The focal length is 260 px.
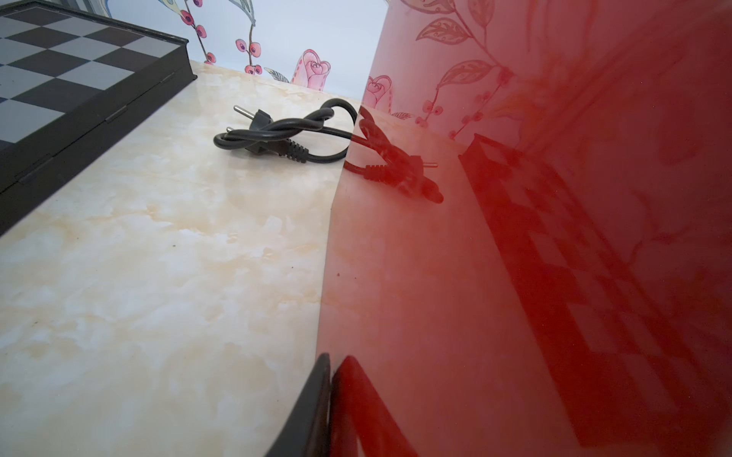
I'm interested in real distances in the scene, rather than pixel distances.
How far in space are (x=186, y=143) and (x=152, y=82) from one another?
6.9 centimetres

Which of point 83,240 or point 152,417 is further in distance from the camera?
point 83,240

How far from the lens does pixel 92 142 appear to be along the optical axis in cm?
20.1

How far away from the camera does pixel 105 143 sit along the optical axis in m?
0.21

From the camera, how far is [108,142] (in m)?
0.21

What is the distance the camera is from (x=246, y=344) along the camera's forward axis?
15.0cm

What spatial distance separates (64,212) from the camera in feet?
0.57

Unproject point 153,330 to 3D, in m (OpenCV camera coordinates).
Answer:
(-0.118, 0.057, 0.144)

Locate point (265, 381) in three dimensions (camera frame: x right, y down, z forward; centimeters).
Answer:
(-5.3, 8.2, 14.1)

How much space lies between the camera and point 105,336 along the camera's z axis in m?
0.14

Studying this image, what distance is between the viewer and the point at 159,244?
0.17m

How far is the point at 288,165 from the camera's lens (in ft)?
0.82

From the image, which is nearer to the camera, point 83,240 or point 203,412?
point 203,412

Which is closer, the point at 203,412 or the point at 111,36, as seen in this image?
the point at 203,412

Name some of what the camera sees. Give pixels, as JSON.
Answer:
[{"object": "plug cord", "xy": [277, 138]}]

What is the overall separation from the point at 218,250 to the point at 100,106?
14.9 cm

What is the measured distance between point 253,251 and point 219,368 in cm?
7.2

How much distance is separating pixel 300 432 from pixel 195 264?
0.507ft
